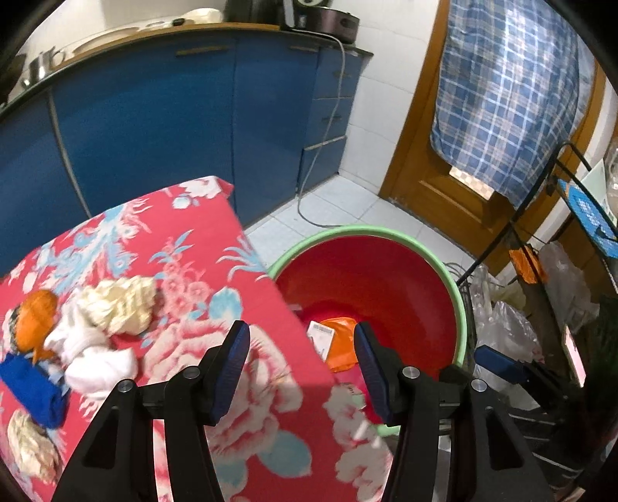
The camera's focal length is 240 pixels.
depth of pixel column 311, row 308 43.3 centimeters.
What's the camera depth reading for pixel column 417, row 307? 32.3 centimeters.
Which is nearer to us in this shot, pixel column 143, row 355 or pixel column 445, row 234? Pixel column 143, row 355.
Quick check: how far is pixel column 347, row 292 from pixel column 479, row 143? 99.0 centimeters.
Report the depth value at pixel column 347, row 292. 40.9 centimeters.
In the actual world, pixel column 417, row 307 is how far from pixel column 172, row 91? 66.2 centimeters.
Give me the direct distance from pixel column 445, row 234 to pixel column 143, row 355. 140.1 centimeters.
